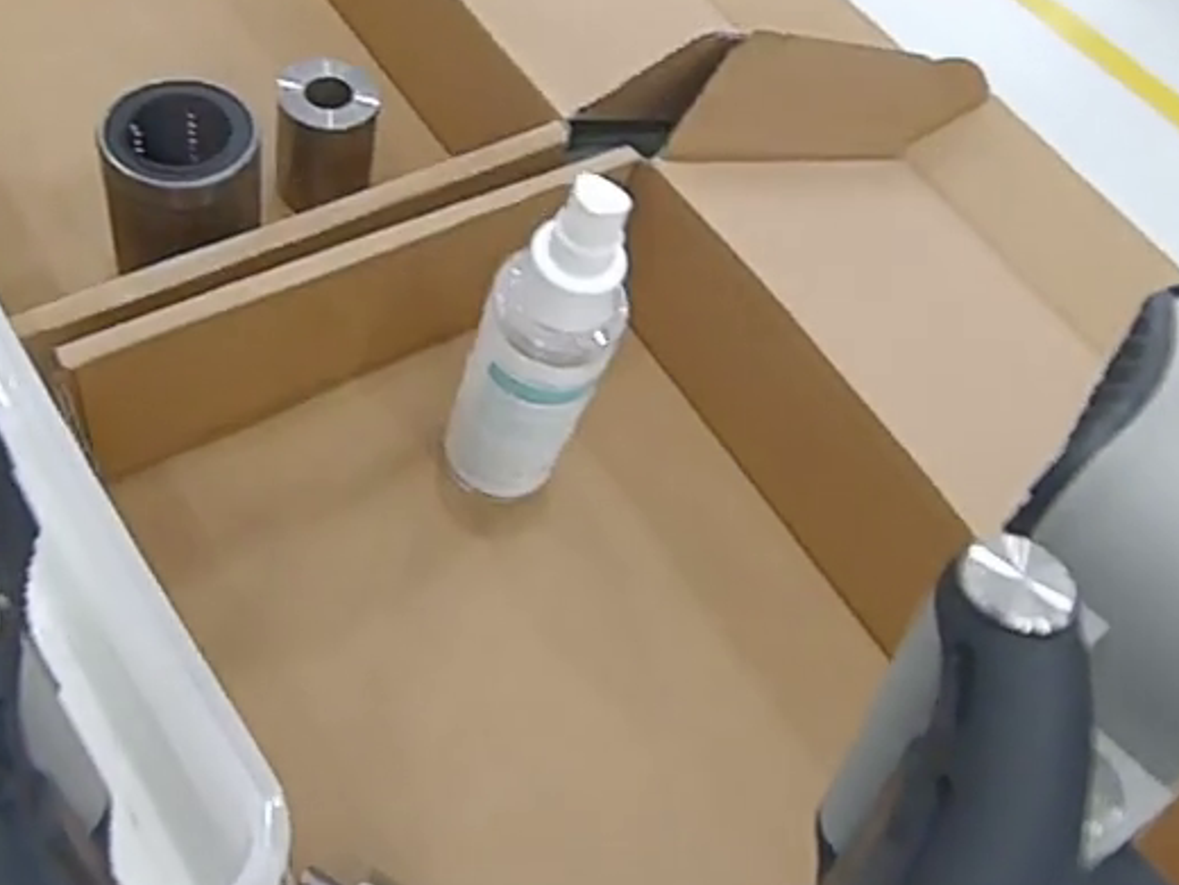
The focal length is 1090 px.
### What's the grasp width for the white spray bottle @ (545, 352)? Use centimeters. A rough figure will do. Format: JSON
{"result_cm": 4}

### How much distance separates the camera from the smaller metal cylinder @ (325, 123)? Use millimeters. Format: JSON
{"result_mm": 399}

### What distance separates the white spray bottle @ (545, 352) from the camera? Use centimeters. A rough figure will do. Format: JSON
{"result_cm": 31}

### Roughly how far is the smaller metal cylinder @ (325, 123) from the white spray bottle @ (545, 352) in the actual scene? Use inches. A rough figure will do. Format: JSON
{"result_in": 6}

